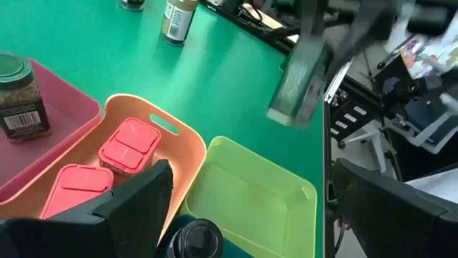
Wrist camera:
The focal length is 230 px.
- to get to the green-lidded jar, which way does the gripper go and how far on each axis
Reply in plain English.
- 230mm to the left, 8mm up and 136mm forward, gripper frame.
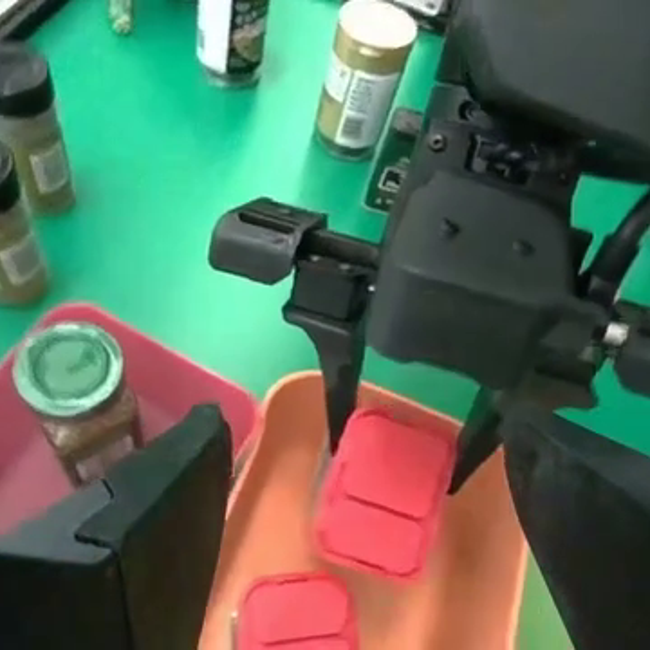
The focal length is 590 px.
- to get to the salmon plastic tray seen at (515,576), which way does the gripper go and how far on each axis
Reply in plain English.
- 83mm to the right, 142mm down and 116mm forward, gripper frame.
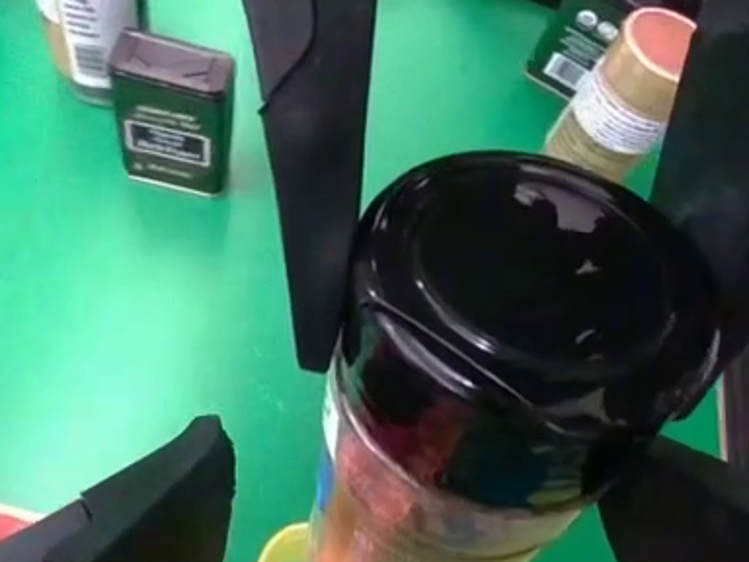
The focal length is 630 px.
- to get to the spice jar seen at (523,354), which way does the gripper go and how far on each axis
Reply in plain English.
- 8mm to the right, 32mm up and 36mm back, gripper frame.
